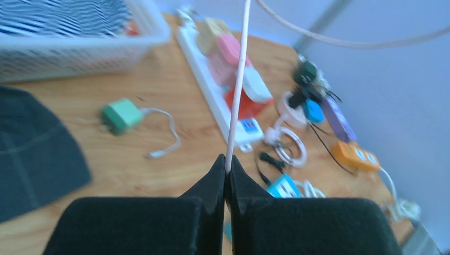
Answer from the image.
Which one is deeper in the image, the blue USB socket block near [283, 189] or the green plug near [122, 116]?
Looks like the blue USB socket block.
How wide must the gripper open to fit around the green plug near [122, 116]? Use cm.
Approximately 4.7cm.
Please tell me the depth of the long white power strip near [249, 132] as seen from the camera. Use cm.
Close to 43.9cm.
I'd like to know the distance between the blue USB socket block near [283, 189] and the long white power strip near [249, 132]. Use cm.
roughly 12.1cm
